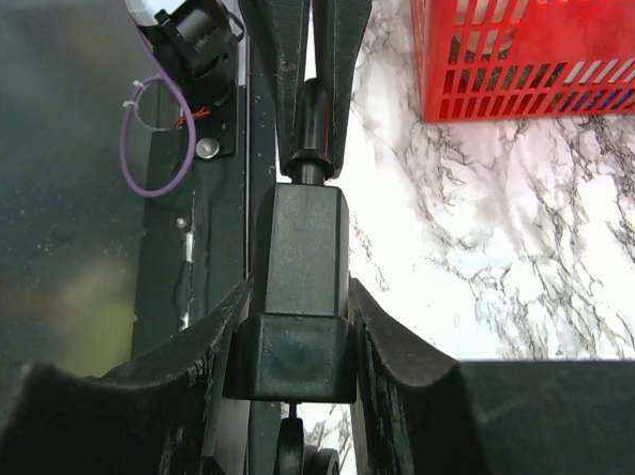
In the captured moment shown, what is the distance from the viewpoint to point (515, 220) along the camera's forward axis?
457 mm

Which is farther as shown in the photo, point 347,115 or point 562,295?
point 562,295

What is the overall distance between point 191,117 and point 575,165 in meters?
0.448

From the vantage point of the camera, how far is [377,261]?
458mm

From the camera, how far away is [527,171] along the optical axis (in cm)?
47.6

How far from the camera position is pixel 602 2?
32.1 cm

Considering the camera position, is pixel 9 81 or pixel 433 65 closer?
pixel 433 65

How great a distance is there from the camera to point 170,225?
1.635 feet

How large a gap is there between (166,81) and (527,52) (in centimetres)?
37.4

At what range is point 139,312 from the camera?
1.523 feet

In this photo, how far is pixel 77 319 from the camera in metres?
0.470

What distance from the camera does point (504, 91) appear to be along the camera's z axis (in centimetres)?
43.6

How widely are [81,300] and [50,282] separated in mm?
48

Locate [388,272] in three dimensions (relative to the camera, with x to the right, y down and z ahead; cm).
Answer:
(7.6, 3.7, 45.2)

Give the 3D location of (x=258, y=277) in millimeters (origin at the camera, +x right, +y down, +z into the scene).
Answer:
(-13, 9, 96)

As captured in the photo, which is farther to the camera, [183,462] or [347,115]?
[347,115]

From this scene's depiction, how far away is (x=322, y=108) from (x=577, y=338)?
1.326 feet

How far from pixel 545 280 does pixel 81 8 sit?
0.765m

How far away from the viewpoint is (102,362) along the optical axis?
44.9 cm

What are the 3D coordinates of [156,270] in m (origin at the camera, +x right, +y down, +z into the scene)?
(-0.184, 0.037, 0.480)

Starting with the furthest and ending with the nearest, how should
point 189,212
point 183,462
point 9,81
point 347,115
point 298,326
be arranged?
point 9,81
point 189,212
point 347,115
point 298,326
point 183,462

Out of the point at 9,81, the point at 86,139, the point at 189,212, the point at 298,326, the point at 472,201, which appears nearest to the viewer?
the point at 298,326

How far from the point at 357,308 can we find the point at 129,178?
481 mm
